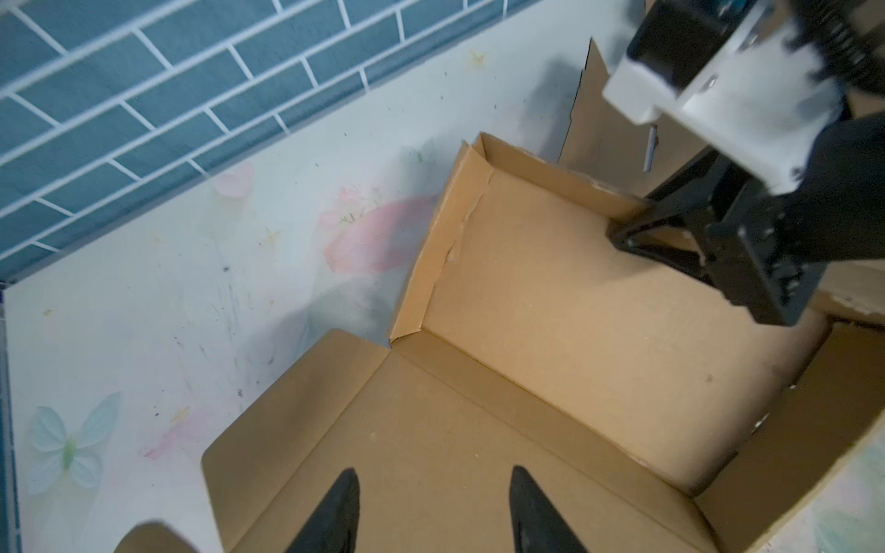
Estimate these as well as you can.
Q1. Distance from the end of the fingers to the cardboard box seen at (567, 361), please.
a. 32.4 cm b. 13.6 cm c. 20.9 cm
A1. c

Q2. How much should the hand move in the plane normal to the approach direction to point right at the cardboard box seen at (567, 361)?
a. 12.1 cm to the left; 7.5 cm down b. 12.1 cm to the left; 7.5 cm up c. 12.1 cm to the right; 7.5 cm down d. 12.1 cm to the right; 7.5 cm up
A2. c

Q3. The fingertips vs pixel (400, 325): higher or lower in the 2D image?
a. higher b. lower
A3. b

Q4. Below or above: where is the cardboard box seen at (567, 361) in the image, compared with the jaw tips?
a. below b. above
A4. b

